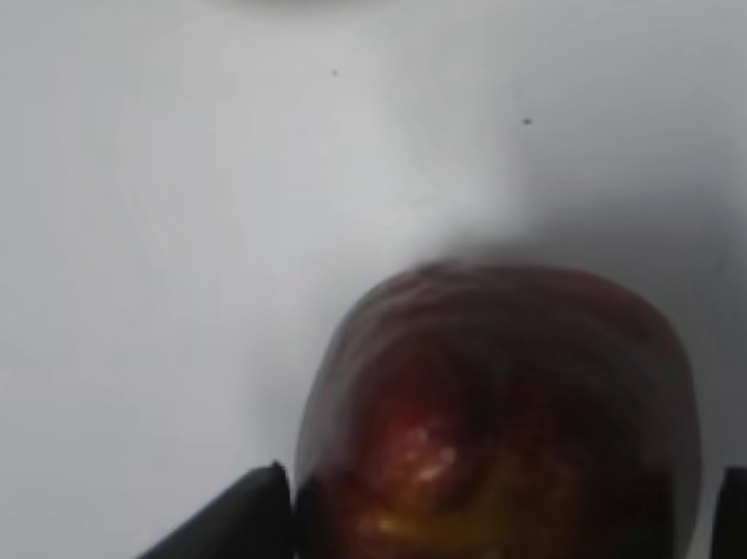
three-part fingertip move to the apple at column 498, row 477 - Left: 0.1 cm, up: 2.3 cm, back: 2.1 cm.
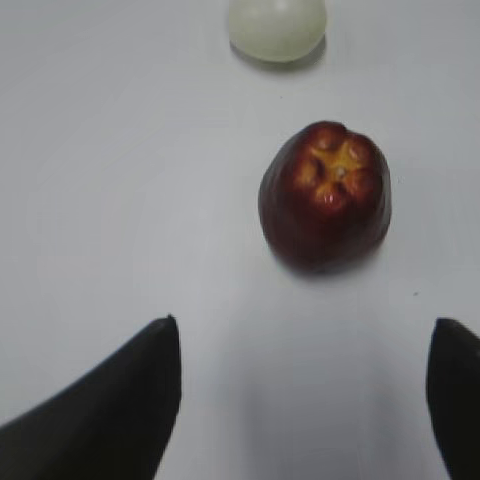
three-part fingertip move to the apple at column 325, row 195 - Right: 1.0 cm, up: 0.9 cm, forward: 10.7 cm.
